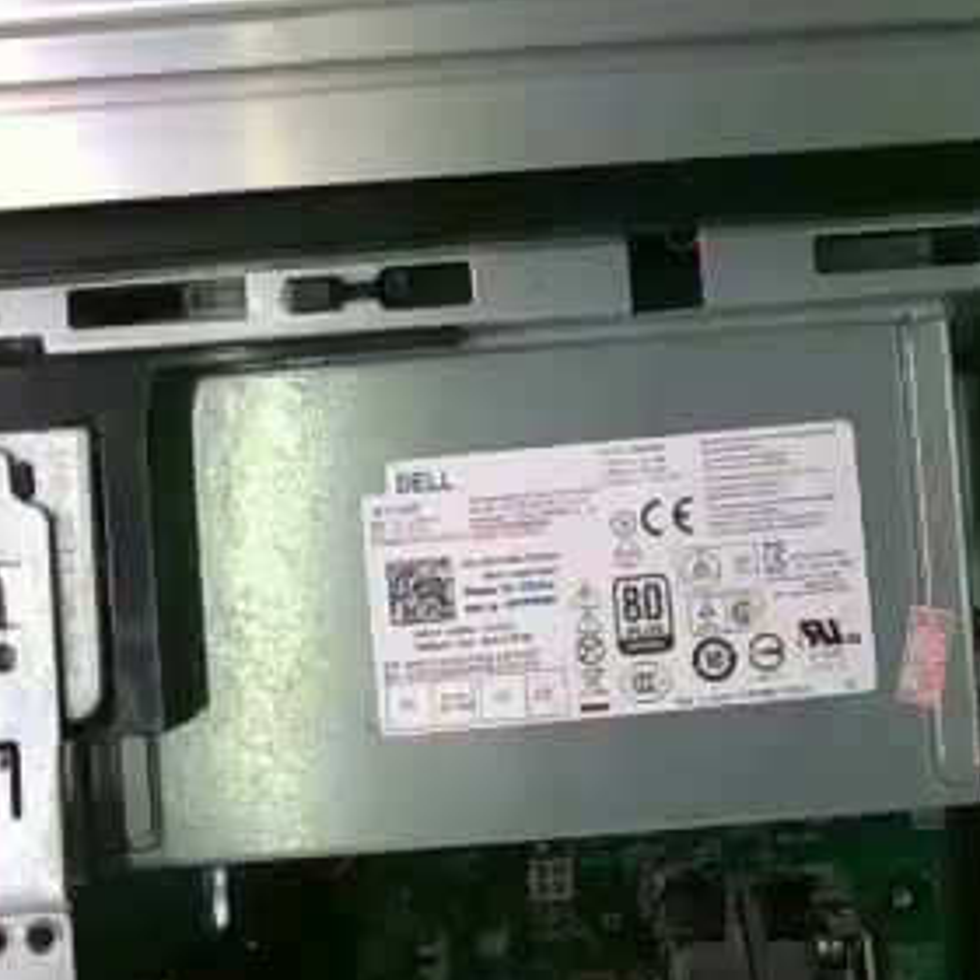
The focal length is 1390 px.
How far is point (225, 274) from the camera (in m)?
0.206
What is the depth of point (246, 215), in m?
0.204
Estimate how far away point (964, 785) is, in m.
0.215
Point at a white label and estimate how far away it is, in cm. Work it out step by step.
Position in the image: (631, 575)
Endpoints: (368, 602), (863, 556)
Apparent size = sqrt((863 - 368)^2 + (602 - 556)^2) = 497 px
Physical size ≈ 7.7 cm
Distance from the camera = focal length * physical size / apparent size = 1390 * 7.7 / 497 = 21.5 cm
